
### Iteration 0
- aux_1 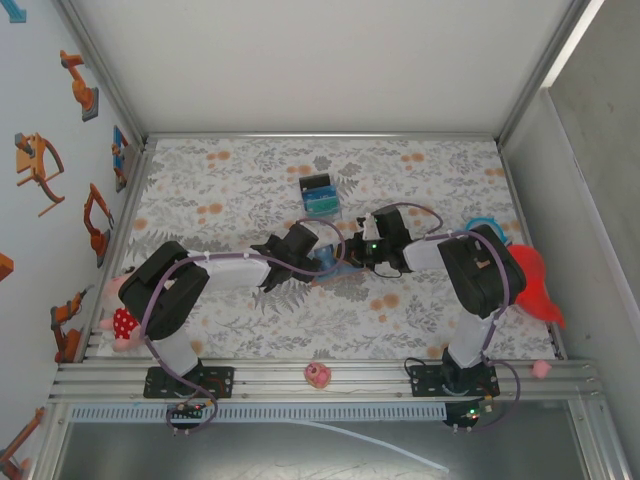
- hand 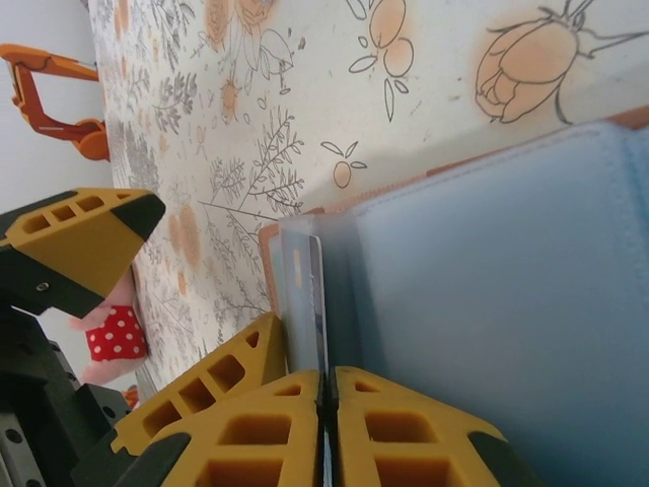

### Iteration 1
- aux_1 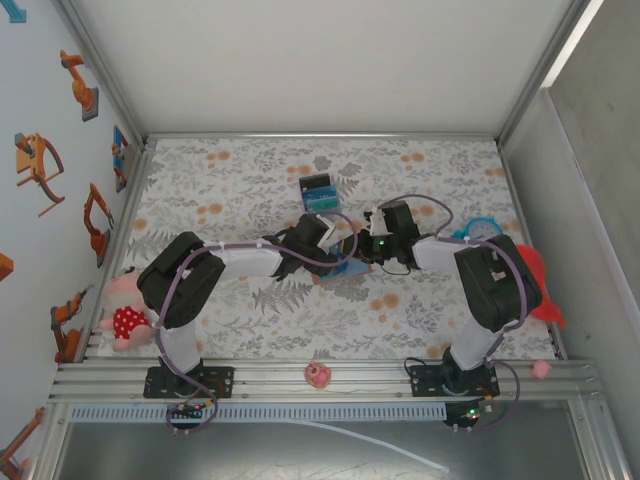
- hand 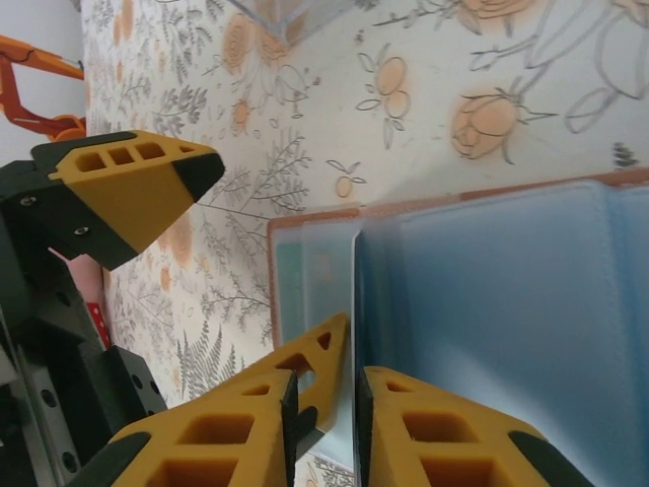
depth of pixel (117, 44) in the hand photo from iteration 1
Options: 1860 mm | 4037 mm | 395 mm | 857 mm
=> 395 mm
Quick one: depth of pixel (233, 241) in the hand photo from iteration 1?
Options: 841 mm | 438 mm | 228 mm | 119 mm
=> 228 mm
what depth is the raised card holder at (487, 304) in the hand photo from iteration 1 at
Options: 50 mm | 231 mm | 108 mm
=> 108 mm
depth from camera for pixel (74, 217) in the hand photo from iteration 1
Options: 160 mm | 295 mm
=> 160 mm
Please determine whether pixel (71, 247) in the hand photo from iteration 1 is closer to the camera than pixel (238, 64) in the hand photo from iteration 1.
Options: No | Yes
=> Yes
